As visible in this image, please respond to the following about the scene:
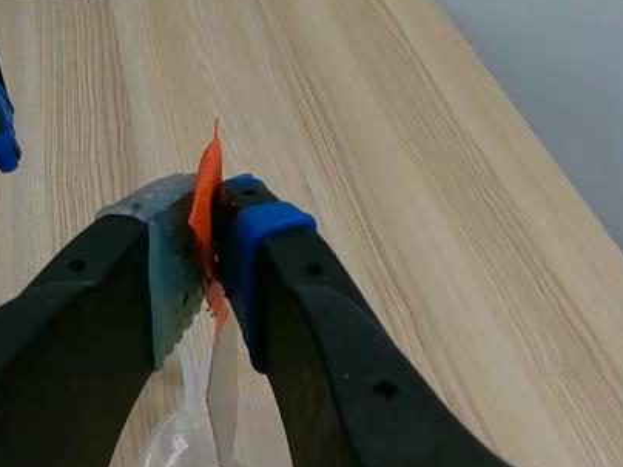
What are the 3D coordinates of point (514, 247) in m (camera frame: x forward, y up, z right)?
(0.538, -0.011, 0.175)

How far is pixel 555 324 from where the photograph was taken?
1.641ft

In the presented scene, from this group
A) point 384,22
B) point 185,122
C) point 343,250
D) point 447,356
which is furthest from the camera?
point 384,22

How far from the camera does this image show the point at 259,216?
10.6cm

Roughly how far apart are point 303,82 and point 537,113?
1.328 ft

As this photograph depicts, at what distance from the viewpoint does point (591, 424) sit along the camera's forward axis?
45.7 cm

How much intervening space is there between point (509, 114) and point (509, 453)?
1.157 ft

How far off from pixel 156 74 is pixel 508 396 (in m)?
0.426

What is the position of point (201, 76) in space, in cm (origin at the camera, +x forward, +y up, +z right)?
(59.6, 15.9, -11.2)

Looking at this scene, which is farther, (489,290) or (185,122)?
(185,122)

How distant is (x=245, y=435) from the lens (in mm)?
404

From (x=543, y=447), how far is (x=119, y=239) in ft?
1.382

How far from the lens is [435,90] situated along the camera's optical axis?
64.1 cm

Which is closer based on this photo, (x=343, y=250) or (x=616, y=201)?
(x=343, y=250)

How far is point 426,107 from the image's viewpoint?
2.047 ft

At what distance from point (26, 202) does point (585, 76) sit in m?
0.694

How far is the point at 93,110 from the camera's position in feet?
1.785

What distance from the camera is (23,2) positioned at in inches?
24.17

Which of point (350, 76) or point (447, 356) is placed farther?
point (350, 76)

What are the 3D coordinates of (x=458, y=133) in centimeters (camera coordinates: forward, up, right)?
(61.0, 10.1, 14.7)

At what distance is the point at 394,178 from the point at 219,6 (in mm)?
293

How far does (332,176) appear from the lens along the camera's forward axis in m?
0.550

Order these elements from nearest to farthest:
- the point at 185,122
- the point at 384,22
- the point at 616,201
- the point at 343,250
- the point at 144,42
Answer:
the point at 343,250
the point at 185,122
the point at 144,42
the point at 384,22
the point at 616,201
